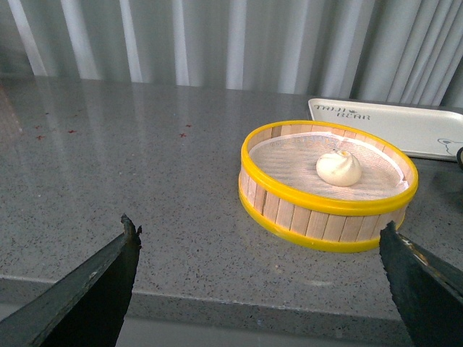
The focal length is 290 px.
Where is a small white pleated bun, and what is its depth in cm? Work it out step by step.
Location: (339, 168)
Edges: (316, 168), (361, 168)
Size in pixels = 361 - 316 = 45 px
Real size: about 5.9 cm
Depth = focal length * real size / size in pixels = 290 * 5.9 / 45 = 38.0 cm
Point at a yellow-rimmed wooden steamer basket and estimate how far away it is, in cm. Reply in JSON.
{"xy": [325, 220], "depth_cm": 30.0}
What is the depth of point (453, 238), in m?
0.350
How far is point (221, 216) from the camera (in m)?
0.359
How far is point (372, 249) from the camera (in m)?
0.324
